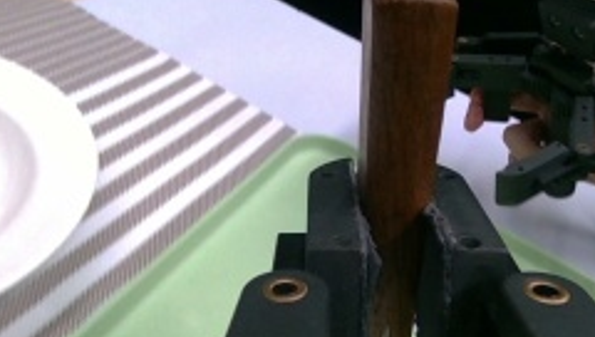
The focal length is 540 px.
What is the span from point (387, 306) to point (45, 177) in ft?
0.78

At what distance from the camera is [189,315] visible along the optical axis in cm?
27.3

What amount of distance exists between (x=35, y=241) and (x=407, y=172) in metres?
0.21

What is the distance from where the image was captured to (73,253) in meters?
0.29

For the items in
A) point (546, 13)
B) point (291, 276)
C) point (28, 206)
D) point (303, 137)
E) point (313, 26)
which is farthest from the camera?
point (313, 26)

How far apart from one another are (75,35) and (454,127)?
0.34m

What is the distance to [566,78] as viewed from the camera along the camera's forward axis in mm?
297

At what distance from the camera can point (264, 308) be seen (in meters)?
0.07

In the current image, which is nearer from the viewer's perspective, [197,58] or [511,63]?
[511,63]

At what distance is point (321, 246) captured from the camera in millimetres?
79

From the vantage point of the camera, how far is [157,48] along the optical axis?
1.518 feet

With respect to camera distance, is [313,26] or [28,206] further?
[313,26]

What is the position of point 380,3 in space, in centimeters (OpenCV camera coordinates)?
(1.1, -2.2, 7.2)

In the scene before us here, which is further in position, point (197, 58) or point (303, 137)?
point (197, 58)

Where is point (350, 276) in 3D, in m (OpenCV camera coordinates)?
(0.008, 0.016, 0.078)

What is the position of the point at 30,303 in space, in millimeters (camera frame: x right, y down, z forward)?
(-124, 63, 259)

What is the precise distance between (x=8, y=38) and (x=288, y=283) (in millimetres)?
421

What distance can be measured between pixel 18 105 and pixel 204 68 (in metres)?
0.17

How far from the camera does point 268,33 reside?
1.778ft

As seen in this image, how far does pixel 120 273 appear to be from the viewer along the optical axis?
28.4 centimetres

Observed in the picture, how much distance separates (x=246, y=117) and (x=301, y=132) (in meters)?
0.04

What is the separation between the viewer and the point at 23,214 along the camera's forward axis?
266mm

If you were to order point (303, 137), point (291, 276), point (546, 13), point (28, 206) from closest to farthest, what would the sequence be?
point (291, 276), point (28, 206), point (546, 13), point (303, 137)
